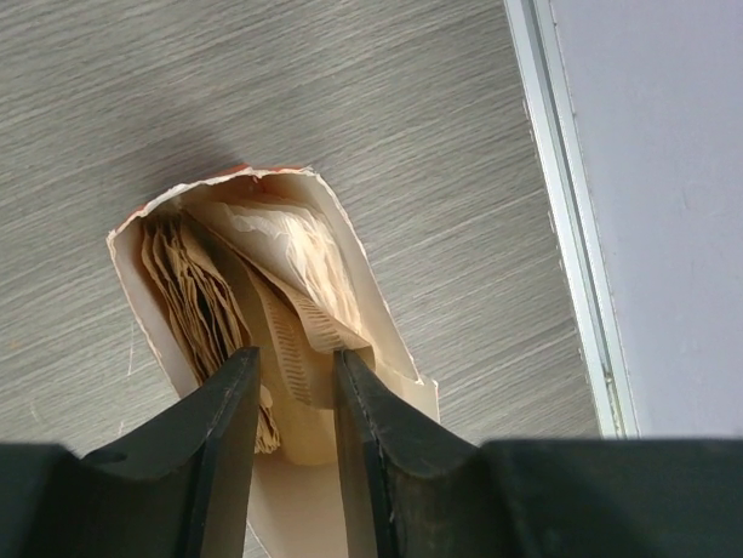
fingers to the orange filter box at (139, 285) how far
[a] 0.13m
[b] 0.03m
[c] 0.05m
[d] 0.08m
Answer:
[c]
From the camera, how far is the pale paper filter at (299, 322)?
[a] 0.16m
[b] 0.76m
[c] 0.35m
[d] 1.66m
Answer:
[a]
